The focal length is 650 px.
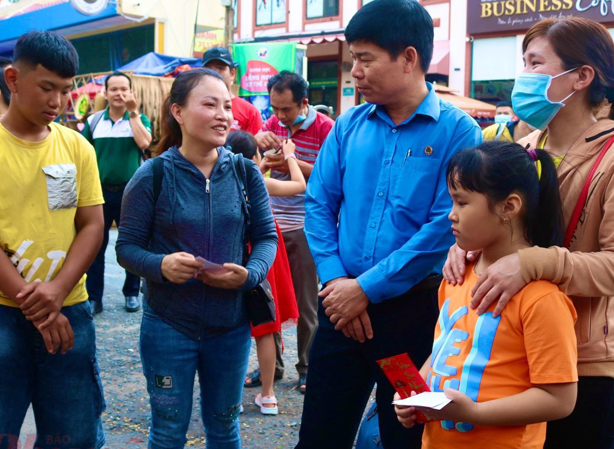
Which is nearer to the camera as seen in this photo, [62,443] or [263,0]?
[62,443]

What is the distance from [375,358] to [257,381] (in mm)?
2253

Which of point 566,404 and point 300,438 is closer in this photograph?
point 566,404

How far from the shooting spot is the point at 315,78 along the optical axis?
74.6 ft

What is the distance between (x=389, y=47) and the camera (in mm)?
2416

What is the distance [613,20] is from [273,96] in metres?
16.4

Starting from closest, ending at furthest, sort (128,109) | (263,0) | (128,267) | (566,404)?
(566,404), (128,267), (128,109), (263,0)

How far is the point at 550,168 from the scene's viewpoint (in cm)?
197

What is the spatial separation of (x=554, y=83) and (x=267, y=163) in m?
2.42

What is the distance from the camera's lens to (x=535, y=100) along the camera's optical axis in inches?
86.0

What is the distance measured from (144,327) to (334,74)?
20.3 meters

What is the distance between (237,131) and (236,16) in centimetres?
2279

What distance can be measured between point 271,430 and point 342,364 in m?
1.60

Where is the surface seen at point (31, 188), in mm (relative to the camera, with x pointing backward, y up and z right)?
(-2464, 139, -1056)

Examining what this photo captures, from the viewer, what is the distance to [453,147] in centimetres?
244

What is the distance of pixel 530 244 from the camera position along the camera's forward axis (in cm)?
198

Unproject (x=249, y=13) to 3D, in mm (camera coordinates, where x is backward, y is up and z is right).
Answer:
(-24921, 8082, -2214)

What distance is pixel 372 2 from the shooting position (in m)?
2.49

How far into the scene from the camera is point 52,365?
250cm

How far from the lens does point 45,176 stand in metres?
2.50

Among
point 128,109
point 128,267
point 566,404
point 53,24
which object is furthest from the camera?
point 53,24

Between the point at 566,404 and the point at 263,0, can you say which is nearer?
the point at 566,404

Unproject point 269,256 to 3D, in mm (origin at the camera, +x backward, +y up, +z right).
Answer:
(-2705, -133, -157)
